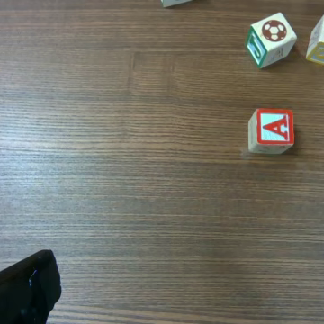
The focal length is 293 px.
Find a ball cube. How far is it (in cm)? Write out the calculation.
Pixel: (272, 40)
Edge pixels: (248, 50), (292, 28)
Span in the image = sqrt((292 - 248)^2 + (50 - 28)^2) = 49 px
Real span: about 4.0 cm
Distance = focal length * real span / span in the image = 293 * 4.0 / 49 = 23.9 cm
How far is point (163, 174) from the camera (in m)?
0.247
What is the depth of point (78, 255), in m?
0.230
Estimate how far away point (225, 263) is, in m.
0.234
